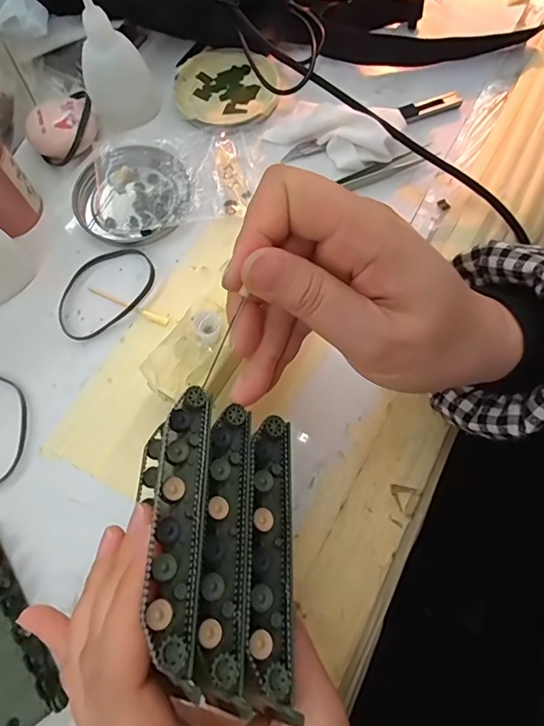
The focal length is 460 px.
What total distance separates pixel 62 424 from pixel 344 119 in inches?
10.48

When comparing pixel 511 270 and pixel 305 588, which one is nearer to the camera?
pixel 511 270

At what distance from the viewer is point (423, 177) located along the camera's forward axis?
316mm

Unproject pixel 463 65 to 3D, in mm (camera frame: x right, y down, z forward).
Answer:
(151, -234, 349)

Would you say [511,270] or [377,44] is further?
[377,44]

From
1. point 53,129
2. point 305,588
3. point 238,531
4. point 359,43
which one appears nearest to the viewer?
point 238,531

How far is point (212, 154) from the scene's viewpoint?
30.8cm

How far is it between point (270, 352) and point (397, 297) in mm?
55

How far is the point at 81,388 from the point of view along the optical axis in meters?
0.273

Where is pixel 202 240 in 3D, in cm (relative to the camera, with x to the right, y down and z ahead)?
(-4.6, -8.2, 29.6)

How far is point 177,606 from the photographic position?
15.0 cm

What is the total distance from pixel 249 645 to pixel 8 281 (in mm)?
247

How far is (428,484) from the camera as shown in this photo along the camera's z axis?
260mm

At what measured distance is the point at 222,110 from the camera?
335 mm

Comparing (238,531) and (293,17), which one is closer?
(238,531)

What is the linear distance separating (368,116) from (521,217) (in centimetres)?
11.9

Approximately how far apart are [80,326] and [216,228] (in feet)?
0.351

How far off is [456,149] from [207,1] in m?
0.206

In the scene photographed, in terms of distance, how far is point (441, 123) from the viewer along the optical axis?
0.329 m

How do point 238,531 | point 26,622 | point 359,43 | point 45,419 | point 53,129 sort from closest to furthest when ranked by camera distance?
1. point 238,531
2. point 26,622
3. point 45,419
4. point 53,129
5. point 359,43

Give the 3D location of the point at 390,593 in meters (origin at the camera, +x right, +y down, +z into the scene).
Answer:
(0.059, 0.115, 0.244)

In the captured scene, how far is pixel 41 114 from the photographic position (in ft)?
1.005

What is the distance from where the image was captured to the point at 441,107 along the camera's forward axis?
331mm
